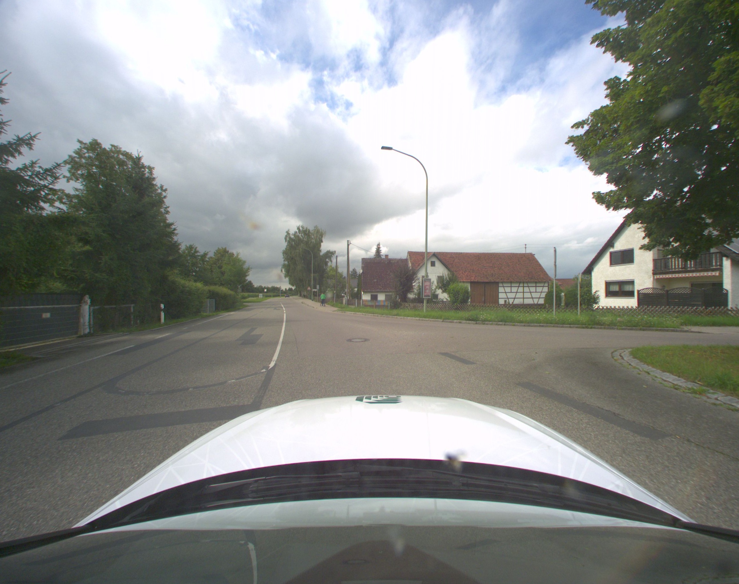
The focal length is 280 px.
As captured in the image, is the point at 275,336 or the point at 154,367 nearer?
the point at 154,367

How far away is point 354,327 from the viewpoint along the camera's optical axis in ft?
40.3

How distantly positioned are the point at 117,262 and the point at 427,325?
14.7 m

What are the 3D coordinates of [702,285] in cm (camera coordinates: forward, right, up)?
(2010, 2381, 34)

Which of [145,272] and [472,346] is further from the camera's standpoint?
[145,272]

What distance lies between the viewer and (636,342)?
26.6ft

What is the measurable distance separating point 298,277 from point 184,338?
195 feet

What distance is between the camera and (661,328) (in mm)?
11381

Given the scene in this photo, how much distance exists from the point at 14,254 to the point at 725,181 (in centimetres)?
1638

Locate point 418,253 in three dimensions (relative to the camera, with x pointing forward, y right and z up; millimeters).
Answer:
(43896, 7015, 5815)

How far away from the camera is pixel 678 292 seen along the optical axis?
21.5 metres

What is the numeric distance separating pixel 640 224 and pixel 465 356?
4.19m

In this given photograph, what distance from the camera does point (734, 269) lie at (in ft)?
57.5

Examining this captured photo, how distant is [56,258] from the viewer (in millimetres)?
9234

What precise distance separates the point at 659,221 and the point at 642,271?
24103mm

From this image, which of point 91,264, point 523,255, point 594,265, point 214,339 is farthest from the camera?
point 523,255

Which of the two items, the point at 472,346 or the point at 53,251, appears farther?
the point at 53,251

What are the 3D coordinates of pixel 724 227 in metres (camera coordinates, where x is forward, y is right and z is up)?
(6.08, 7.69, 1.37)

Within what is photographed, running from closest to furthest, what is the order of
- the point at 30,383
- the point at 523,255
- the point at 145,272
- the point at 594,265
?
the point at 30,383, the point at 145,272, the point at 594,265, the point at 523,255

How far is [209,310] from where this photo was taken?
26.5 meters

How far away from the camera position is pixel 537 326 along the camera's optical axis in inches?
495

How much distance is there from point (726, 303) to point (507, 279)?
23125mm

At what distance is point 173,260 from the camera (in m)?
16.6
